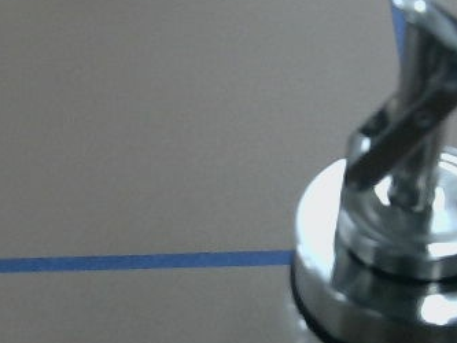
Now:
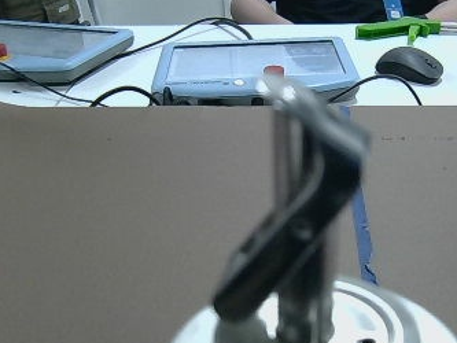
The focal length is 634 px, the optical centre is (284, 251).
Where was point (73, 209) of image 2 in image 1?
[119, 56]
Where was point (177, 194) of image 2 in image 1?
[219, 35]
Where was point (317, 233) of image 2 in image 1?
[437, 122]
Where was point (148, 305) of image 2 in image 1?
[206, 151]
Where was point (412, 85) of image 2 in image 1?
out of view
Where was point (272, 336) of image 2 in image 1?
[385, 200]
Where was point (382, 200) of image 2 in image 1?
hidden
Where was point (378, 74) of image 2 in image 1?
out of view
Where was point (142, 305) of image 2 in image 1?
[199, 151]
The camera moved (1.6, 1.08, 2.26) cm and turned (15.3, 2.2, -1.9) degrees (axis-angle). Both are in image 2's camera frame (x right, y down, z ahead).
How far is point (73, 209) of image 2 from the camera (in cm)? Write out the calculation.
Same point in image 1: (119, 56)
Lens distortion: small
Without the rotation = (119, 56) rotated by (-15.3, -2.2, 1.9) degrees = (104, 225)
Disparity in x = 104 - 73 = 31 px
Pixels from centre = 104 - 284 = -180 px
Depth = (focal length * move right - pixels from centre * move ahead) / disparity = (634 * 1.6 - (-180) * 2.26) / 31 = (1014.4 - (-406.8)) / 31 = 1421.2 / 31 = 45.8 cm
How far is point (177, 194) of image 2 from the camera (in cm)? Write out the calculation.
Same point in image 1: (219, 35)
Lens distortion: small
Without the rotation = (219, 35) rotated by (-15.3, -2.2, 1.9) degrees = (202, 209)
Disparity in x = 202 - 177 = 25 px
Pixels from centre = 202 - 284 = -82 px
Depth = (focal length * move right - pixels from centre * move ahead) / disparity = (634 * 1.6 - (-82) * 2.26) / 25 = (1014.4 - (-185.32)) / 25 = 1199.72 / 25 = 48.0 cm
